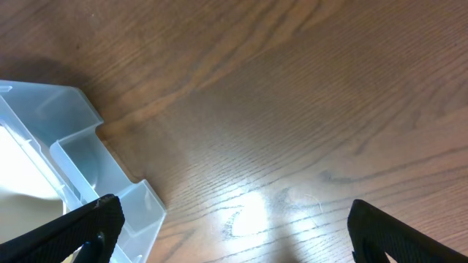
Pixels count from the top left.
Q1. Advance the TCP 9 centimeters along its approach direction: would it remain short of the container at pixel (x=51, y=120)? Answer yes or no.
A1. Yes.

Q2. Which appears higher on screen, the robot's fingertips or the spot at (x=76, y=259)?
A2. The robot's fingertips.

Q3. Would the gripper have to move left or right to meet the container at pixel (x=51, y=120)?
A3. left

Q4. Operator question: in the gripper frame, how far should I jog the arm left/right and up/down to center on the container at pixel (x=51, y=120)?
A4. 21.3 centimeters to the left / 3.3 centimeters down.

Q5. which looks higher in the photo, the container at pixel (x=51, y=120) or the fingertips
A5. The container at pixel (x=51, y=120).

